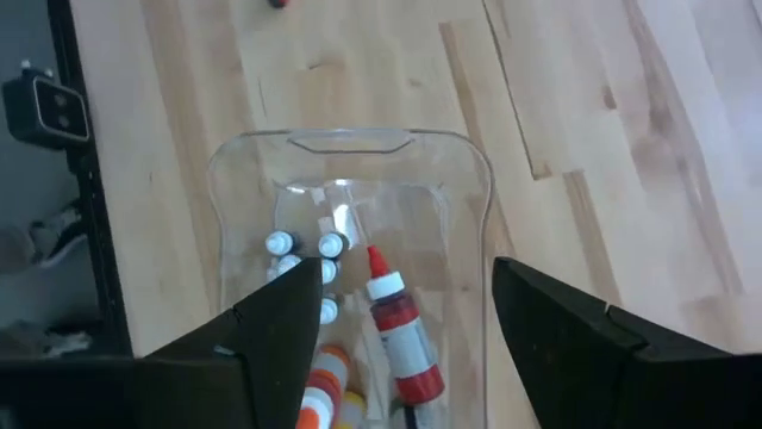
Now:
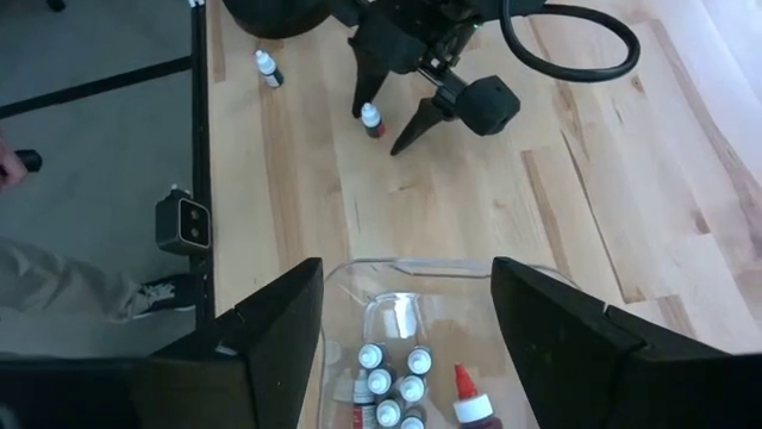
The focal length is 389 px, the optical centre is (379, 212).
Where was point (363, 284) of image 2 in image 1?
[272, 171]
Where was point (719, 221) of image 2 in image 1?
[625, 96]
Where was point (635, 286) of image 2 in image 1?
[543, 162]
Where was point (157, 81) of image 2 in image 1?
out of view
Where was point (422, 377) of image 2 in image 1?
[334, 260]
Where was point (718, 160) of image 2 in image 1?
[631, 34]
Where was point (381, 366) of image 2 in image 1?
[292, 252]
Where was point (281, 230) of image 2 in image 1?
[175, 118]
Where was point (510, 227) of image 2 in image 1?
[425, 106]
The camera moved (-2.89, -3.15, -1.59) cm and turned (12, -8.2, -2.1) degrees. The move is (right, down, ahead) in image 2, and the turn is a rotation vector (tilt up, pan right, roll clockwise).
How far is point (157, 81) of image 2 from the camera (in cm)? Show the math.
In image 1: out of view, so can't triangulate
Depth by eye ≈ 155.9 cm
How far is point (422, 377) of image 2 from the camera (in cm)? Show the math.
In image 1: (334, 260)
Lens distortion: small
Corrected for the turn = (334, 260) rotated by (-12, 8.2, 2.1) degrees = (386, 345)
Shift in x = 386 − 422 = -36 px
Pixels from centre = 386 − 379 = 7 px
Depth = (focal length × move right − pixels from centre × move ahead) ÷ shift = (389 × (-2.89) − 7 × (-1.59)) ÷ (-36) = (-1124.21 − (-11.13)) ÷ (-36) = -1113.08 ÷ (-36) = 30.9 cm
